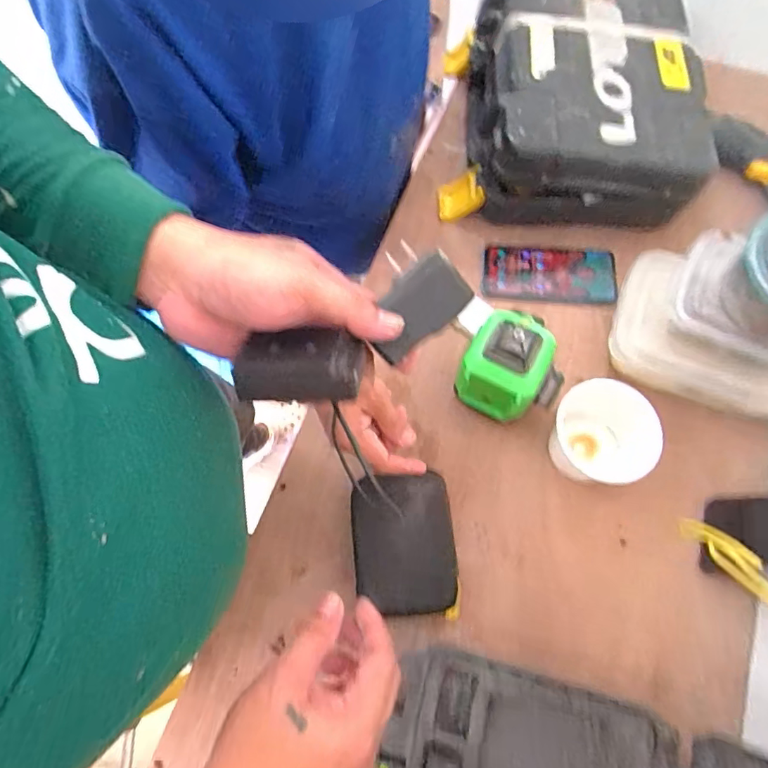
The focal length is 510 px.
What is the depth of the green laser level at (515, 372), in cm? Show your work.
Edge pixels: (506, 309), (506, 422)
True size ≈ 11.8 cm
Size in the image = 422 - 309 = 113 px
Depth = focal length * true size / size in the image = 510 * 11.8 / 113 = 53.3 cm
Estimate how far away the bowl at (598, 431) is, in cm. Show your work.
Edge pixels: (548, 439), (663, 439)
True size ≈ 11.7 cm
Size in the image = 663 - 548 = 115 px
Depth = focal length * true size / size in the image = 510 * 11.7 / 115 = 51.9 cm
